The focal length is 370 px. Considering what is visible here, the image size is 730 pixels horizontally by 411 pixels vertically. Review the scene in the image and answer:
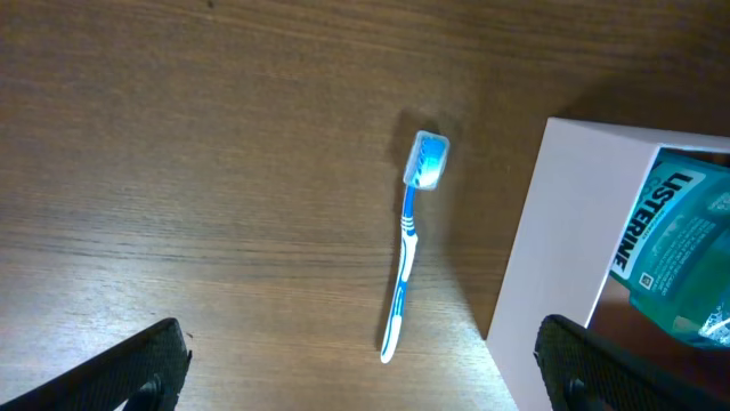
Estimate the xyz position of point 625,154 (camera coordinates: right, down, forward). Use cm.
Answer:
(12.2, -2.4, 17.2)

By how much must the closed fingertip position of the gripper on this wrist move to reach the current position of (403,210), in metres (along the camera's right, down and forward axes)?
(0.026, -0.031, 0.160)

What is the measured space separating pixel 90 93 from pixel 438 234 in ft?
0.81

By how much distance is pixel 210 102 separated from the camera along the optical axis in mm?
233

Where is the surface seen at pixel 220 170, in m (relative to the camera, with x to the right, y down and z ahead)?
(-0.098, -0.024, 0.249)

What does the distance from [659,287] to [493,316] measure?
14.9cm

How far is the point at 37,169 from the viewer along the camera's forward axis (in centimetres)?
24.3

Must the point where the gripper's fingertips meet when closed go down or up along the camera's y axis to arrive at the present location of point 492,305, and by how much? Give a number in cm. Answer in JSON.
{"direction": "down", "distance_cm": 4.6}

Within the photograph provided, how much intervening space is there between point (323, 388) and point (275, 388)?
41 mm

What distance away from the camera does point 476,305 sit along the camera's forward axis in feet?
0.97

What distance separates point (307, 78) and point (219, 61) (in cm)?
5.4

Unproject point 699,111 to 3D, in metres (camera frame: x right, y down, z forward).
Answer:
(0.227, -0.065, 0.249)

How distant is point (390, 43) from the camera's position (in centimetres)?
22.6

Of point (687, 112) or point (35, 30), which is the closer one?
point (35, 30)

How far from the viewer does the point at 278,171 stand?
0.822 feet

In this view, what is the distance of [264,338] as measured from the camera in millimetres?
298

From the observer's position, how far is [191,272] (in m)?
0.27

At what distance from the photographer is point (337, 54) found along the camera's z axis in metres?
0.23

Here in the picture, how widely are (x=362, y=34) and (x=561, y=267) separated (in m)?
0.18

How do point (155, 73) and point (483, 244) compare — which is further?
point (483, 244)

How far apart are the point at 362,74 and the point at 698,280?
0.20m

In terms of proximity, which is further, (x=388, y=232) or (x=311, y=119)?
(x=388, y=232)

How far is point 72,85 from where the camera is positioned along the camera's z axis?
226mm

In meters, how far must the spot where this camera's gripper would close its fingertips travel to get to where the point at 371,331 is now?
0.22

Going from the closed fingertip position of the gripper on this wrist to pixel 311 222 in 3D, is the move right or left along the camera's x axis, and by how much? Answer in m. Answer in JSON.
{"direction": "left", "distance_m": 0.038}
